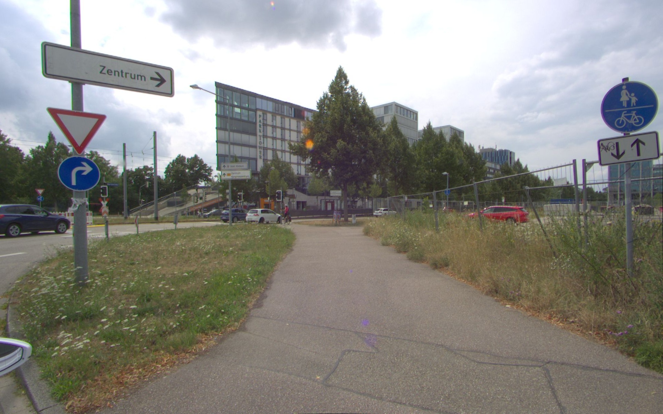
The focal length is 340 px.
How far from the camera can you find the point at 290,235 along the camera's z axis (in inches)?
641

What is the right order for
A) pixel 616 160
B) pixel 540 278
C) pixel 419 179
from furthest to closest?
pixel 419 179
pixel 540 278
pixel 616 160

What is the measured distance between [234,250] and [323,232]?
10.5 m

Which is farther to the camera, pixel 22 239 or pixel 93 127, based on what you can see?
pixel 22 239

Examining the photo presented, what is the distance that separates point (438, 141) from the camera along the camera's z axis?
4800 centimetres

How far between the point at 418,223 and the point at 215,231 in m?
12.3

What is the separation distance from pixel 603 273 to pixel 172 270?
7.48m

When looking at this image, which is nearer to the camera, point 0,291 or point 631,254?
point 631,254

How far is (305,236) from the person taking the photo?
18101 mm

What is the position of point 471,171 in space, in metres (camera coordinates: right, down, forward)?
(23.45, -6.79, 56.84)

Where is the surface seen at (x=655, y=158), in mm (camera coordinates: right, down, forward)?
(3859, -632, 4038)

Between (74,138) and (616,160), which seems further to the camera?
(74,138)

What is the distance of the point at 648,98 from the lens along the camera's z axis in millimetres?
4165

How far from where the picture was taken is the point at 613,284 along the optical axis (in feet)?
12.2

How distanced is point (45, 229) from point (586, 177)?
23206 mm

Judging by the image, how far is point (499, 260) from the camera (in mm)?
6698

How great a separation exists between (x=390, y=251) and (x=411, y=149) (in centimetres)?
3259

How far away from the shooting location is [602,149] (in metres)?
4.27

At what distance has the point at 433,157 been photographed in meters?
47.8

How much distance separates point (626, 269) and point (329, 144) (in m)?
29.3

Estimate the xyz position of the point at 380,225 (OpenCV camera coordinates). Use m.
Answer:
(2.29, 0.56, 16.05)

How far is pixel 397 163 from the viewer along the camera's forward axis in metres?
40.8

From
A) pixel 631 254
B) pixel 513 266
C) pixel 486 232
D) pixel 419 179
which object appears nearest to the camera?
pixel 631 254
